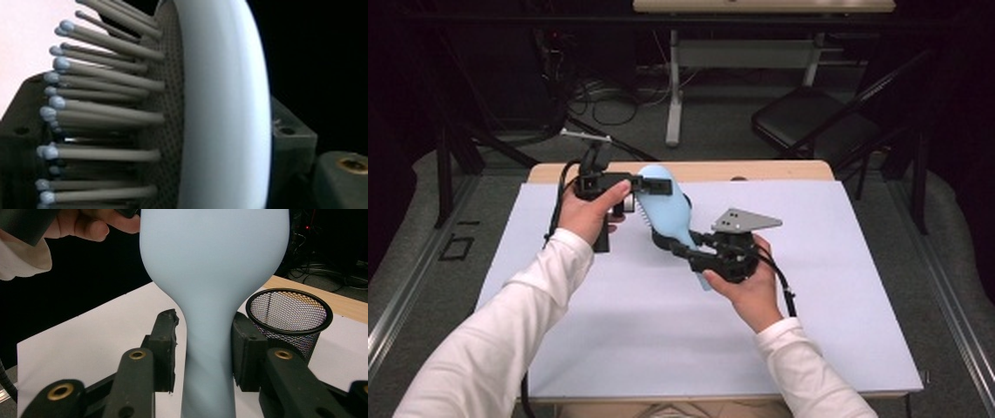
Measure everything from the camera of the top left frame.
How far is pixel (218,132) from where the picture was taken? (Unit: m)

Approximately 0.07 metres.

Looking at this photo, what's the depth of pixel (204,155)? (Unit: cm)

Around 7 centimetres.

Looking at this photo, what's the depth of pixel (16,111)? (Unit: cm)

It's 9 centimetres away.

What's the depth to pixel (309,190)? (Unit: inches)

3 inches.

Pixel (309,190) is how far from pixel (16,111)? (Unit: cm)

They're about 7 centimetres apart.

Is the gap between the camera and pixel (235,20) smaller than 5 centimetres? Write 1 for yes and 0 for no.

0

